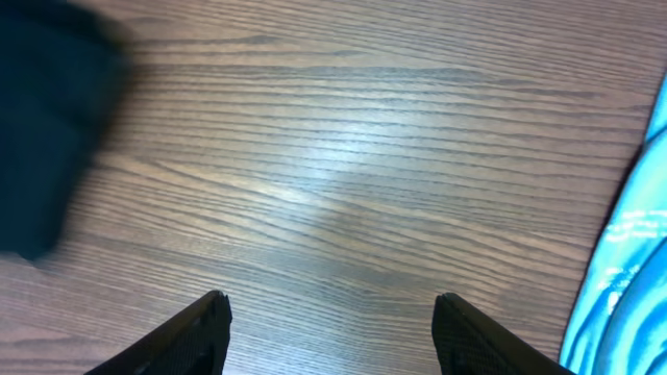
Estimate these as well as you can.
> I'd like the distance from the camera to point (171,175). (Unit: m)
Estimated at 0.29m.
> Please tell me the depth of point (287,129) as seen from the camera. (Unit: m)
Roughly 0.28m.
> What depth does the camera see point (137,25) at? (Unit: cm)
Somewhere near 29cm.
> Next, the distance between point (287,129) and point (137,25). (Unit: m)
0.16m
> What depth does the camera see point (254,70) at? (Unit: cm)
28cm, roughly.
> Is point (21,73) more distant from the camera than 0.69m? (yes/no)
no
